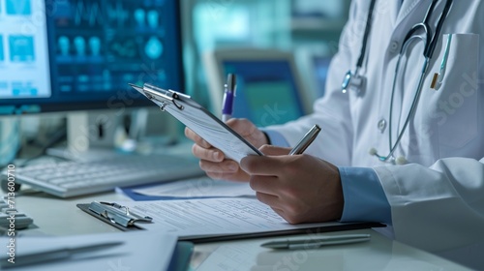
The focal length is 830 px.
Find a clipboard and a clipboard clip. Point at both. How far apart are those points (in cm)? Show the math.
Clipboard: pixel (199, 121), depth ≈ 92.9 cm
Clipboard clip: pixel (117, 214), depth ≈ 97.1 cm
Gap in the image plane ≈ 14.7 cm
Depth gap = 97.1 - 92.9 = 4.2 cm
Total distance = √(gap in the image plane² + depth gap²) = √(14.7² + 4.2²) = 15.3 cm
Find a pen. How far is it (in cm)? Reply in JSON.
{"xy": [316, 242], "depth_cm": 89.2}
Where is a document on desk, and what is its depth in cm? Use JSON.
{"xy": [223, 219], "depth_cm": 97.9}
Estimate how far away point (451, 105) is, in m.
1.12
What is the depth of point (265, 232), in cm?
92.8
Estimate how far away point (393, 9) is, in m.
1.26
